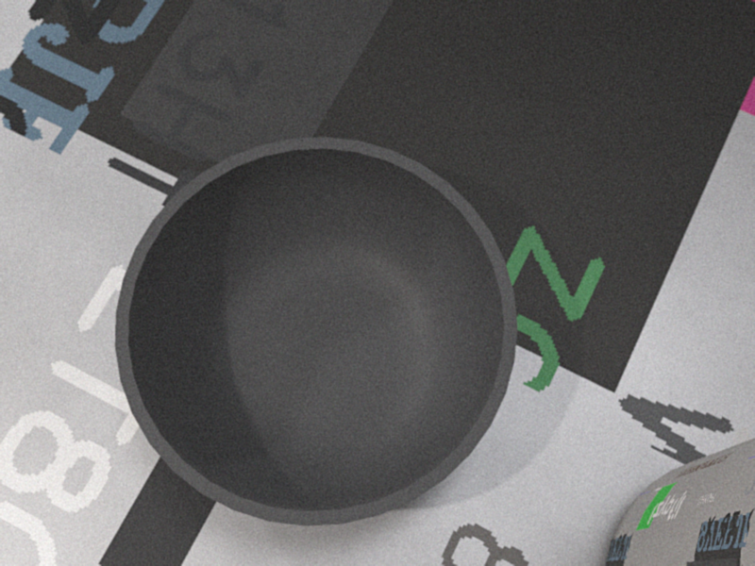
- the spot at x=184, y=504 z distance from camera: 23.4 cm
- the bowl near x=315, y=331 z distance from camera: 24.3 cm
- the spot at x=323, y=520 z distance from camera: 20.3 cm
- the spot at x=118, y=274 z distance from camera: 25.1 cm
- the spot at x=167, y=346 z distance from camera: 23.0 cm
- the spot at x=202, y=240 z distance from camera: 23.6 cm
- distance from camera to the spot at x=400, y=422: 23.4 cm
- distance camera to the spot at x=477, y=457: 23.8 cm
